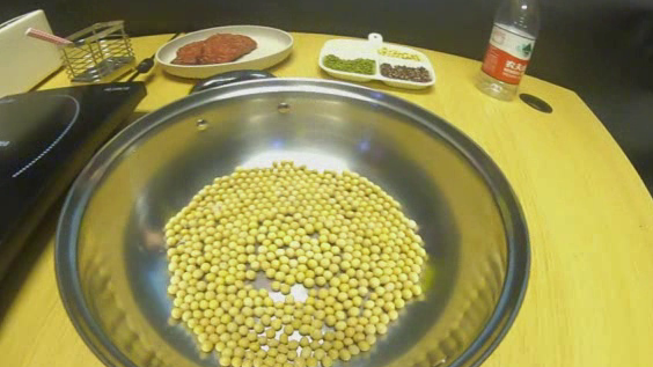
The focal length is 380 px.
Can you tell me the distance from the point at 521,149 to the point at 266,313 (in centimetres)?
37.1

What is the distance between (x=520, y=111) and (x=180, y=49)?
52.3 cm

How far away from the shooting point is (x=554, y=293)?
25.0 cm

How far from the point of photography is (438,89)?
1.665 ft

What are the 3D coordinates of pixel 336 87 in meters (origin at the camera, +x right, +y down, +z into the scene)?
(0.009, -0.082, 0.271)

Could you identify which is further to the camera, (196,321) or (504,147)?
(504,147)

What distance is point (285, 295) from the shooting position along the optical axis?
0.21m

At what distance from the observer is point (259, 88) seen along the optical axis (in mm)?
267

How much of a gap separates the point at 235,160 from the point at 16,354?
0.771 ft

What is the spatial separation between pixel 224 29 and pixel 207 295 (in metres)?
0.57

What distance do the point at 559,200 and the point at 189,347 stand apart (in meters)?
0.38

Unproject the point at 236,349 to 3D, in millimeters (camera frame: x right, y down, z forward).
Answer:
(-47, 101, 178)

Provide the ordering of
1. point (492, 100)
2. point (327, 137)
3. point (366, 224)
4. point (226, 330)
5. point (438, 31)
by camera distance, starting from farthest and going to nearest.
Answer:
1. point (438, 31)
2. point (492, 100)
3. point (327, 137)
4. point (366, 224)
5. point (226, 330)

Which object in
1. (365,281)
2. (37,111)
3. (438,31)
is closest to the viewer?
(365,281)

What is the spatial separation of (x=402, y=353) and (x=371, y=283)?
2.12 inches

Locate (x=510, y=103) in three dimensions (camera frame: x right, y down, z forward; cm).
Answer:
(27.7, -15.1, 50.5)

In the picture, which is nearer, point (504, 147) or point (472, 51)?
point (504, 147)

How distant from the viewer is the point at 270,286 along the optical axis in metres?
0.21

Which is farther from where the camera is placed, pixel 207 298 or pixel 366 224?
pixel 366 224

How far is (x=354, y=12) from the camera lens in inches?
24.32

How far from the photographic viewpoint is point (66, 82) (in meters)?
0.48

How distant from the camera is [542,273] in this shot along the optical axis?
0.27 m

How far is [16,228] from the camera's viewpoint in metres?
0.20
